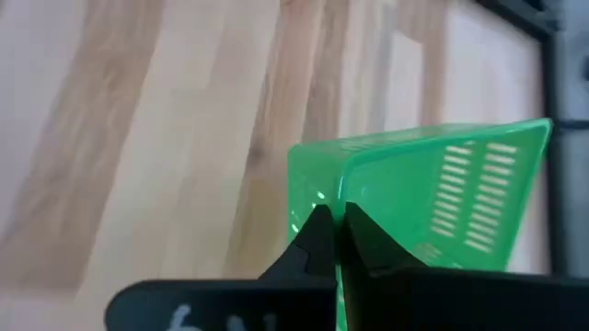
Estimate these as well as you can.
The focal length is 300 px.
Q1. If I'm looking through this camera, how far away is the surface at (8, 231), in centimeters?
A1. 17.8 cm

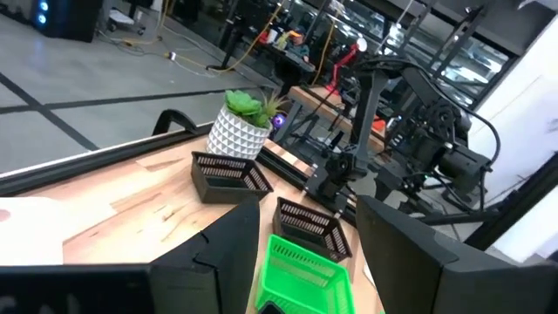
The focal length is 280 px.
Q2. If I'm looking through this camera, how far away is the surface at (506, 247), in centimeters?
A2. 396.8 cm

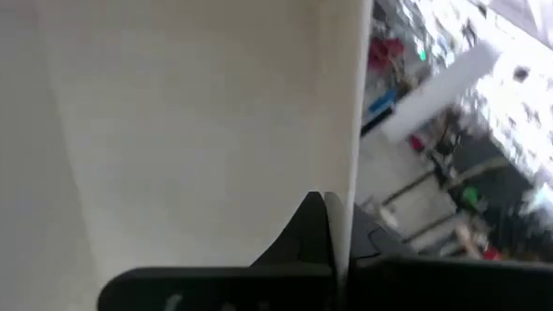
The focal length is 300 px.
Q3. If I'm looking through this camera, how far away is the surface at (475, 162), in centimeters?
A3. 334.0 cm

